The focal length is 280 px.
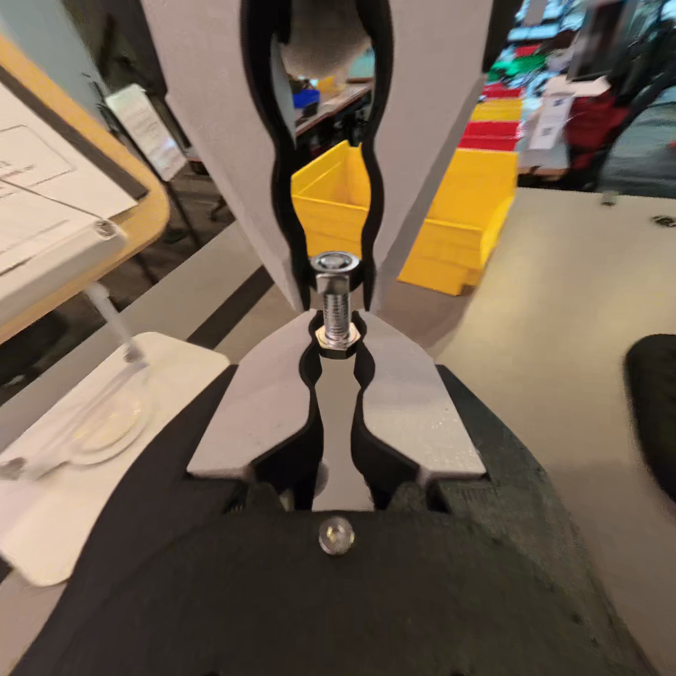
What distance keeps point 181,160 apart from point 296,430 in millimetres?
1805

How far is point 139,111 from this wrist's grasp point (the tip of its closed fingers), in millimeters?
1682

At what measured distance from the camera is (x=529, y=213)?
48.2 centimetres

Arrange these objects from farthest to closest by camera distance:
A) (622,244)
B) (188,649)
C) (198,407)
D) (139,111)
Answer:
1. (139,111)
2. (622,244)
3. (198,407)
4. (188,649)

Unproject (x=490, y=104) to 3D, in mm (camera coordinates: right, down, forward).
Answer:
(939, -1437, 1745)

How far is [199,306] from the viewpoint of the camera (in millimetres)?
408

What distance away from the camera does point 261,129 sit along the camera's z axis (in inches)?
2.52

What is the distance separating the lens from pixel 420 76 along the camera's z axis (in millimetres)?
58

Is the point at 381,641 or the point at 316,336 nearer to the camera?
the point at 381,641

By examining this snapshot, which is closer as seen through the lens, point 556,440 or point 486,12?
point 486,12

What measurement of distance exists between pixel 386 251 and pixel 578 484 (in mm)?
272

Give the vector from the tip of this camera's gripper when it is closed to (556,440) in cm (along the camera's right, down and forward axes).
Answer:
(19.2, 10.1, 10.6)

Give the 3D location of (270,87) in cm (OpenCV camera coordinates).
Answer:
(-1.6, -6.0, 6.8)

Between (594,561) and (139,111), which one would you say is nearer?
(594,561)

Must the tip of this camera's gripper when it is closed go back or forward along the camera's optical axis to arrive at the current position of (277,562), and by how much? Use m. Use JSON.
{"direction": "back", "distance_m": 0.097}

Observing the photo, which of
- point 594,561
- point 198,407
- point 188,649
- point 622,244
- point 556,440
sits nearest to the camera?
point 188,649

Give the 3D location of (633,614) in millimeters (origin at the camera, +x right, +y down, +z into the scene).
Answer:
(187, 175, 179)

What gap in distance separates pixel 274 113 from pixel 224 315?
354 mm

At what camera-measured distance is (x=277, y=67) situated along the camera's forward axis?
0.075m

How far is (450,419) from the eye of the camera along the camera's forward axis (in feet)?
0.244

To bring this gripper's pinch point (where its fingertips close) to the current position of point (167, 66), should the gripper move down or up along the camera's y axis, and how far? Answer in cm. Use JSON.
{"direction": "up", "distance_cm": 4.6}

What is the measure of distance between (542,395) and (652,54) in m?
3.257

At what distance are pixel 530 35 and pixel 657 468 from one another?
18.242 feet

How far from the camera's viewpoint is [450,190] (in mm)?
461

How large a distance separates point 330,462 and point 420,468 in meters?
0.210

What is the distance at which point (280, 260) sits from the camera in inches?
3.21

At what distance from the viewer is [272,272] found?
0.092m
